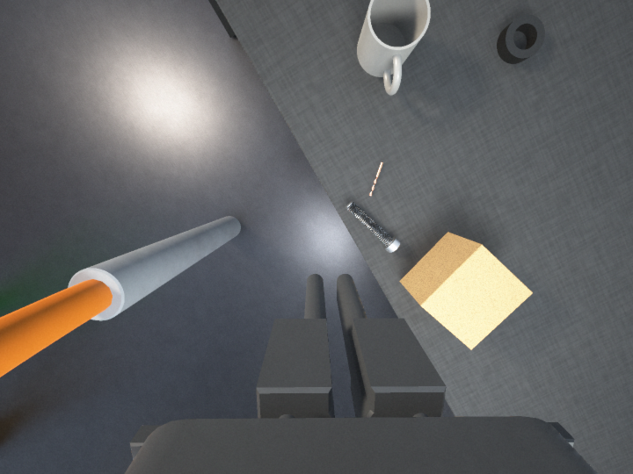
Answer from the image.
- the box at (465, 288) depth from viewpoint: 36.6 cm
- d(the box at (465, 288), the bolt at (374, 227)): 14.8 cm
- distant one of the bolt at (374, 227), the spot at pixel (293, 193): The spot at pixel (293, 193)
- less depth (the spot at pixel (162, 313) vs the spot at pixel (329, 119)): The spot at pixel (329, 119)
- the mug at (392, 31) depth: 38.9 cm
- the spot at pixel (84, 7) depth estimate: 99.5 cm
- viewer distance to the spot at pixel (348, 96): 40.9 cm
- the spot at pixel (475, 18) distance to camera: 39.0 cm
